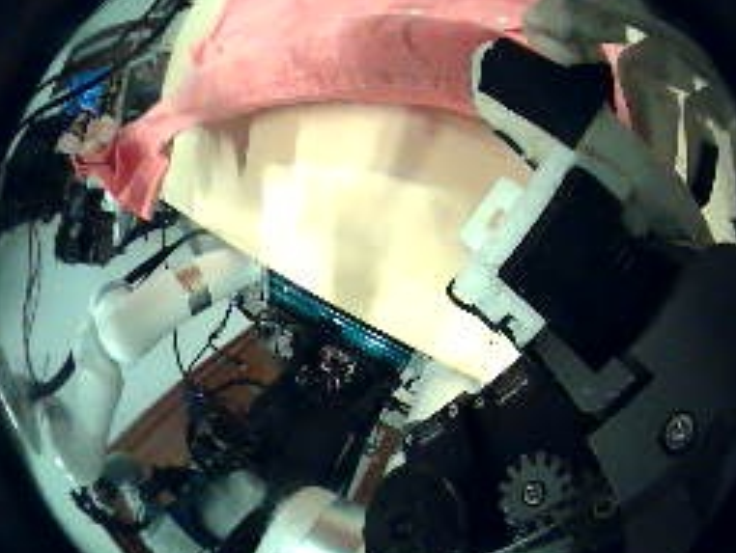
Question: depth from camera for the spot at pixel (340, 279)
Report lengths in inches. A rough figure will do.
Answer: around 11 inches

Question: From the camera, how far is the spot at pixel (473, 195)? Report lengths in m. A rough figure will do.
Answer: around 0.18 metres

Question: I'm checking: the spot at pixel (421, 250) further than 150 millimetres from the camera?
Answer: yes

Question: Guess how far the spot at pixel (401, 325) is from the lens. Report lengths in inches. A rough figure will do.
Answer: around 11 inches

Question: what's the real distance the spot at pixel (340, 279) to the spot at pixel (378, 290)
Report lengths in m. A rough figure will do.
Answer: around 0.05 metres

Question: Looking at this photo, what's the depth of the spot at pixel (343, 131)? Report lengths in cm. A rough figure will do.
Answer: around 20 centimetres

